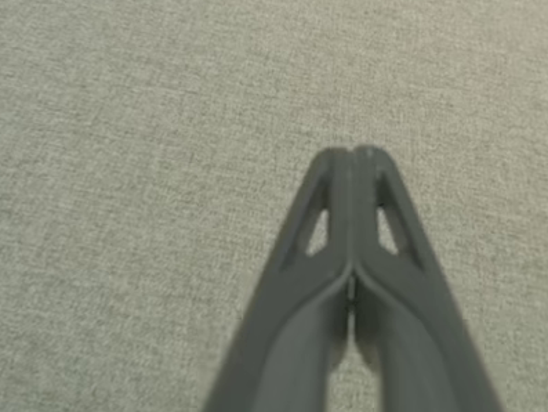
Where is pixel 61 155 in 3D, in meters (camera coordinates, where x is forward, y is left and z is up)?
(0.202, 0.062, 0.015)

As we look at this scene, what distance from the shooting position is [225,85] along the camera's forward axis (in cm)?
23.1

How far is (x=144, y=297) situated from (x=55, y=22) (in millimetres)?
117

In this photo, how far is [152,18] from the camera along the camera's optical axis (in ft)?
0.819

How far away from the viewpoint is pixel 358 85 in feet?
0.790

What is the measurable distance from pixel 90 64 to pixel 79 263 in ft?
0.258

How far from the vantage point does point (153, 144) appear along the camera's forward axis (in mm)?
209

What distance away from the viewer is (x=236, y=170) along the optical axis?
0.680 ft

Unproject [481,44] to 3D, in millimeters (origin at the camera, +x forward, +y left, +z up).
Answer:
(270, -86, 67)

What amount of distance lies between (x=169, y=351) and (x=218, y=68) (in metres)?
0.106

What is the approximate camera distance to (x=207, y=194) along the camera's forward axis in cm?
20.1

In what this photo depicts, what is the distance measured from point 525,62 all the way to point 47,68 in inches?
7.21

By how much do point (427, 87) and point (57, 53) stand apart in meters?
0.132

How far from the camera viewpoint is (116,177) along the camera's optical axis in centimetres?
20.0

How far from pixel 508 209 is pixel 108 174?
0.124 m

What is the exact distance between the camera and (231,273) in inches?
7.31

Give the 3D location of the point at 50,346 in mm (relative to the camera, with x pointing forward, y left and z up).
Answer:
(169, 53, -33)

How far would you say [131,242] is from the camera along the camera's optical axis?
0.188 m
